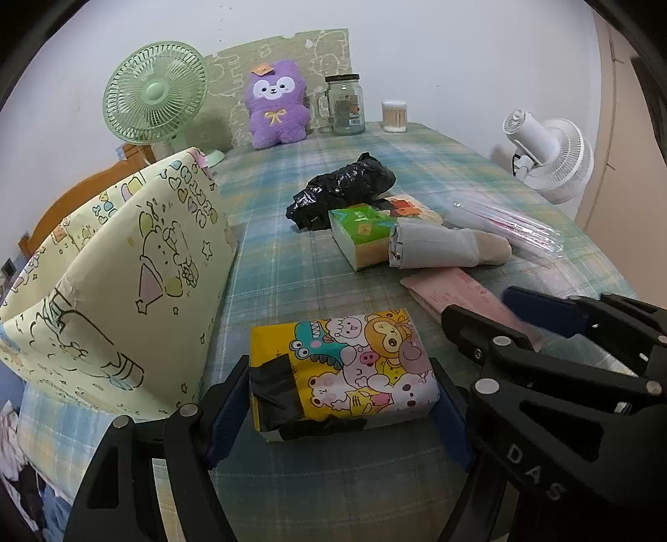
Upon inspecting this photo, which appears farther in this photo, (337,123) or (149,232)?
(337,123)

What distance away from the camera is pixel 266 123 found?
1.426 feet

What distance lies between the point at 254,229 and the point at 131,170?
602 millimetres

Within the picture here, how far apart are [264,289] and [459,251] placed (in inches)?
5.22

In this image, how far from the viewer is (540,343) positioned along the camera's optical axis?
0.12m

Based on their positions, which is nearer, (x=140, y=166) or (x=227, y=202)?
(x=227, y=202)

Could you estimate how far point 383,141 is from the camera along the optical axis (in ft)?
1.34

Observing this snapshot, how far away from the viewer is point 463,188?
25.2cm

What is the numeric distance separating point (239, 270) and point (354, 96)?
45.8cm

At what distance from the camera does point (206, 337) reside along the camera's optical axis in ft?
0.45

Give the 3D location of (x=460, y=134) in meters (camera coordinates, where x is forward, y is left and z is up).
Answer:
(0.579, -0.362, 0.455)

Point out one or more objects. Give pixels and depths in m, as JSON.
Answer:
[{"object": "pale yellow printed bag", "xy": [125, 271], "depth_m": 0.074}, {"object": "cartoon tissue pack", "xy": [342, 369], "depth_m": 0.098}]

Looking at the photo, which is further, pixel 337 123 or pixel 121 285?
pixel 337 123

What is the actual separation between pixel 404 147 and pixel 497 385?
0.42m

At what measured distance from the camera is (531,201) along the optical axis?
0.23 metres

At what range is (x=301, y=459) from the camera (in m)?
0.10

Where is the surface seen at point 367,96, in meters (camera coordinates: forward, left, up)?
(0.498, -0.078, 0.485)

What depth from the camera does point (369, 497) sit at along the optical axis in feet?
0.27
